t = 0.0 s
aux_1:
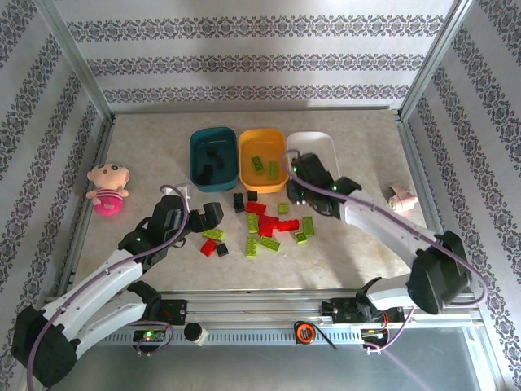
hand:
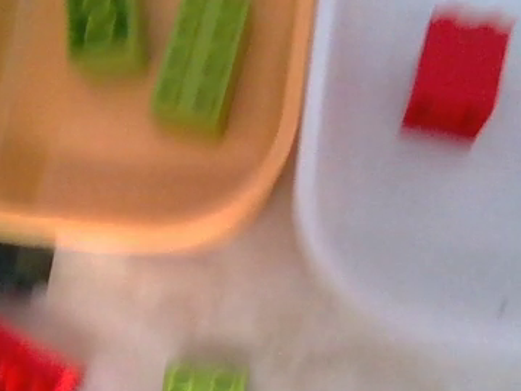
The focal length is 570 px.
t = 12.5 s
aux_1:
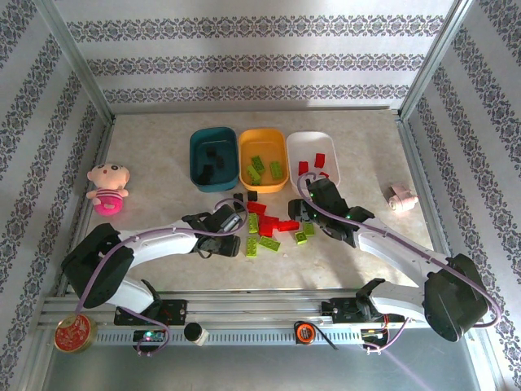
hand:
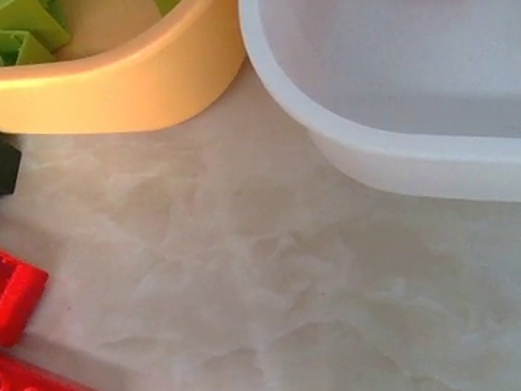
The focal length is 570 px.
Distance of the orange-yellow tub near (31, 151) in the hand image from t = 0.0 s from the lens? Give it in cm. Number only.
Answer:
26.9
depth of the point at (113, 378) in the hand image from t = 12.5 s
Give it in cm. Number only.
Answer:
19.9
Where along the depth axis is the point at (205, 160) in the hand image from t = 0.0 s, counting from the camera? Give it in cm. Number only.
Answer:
26.1
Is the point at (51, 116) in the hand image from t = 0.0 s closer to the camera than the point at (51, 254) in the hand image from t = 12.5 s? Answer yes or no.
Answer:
no
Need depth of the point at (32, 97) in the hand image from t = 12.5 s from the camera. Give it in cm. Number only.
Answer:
18.7
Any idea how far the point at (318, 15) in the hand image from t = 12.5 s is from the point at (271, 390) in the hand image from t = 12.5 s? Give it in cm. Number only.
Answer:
14.1
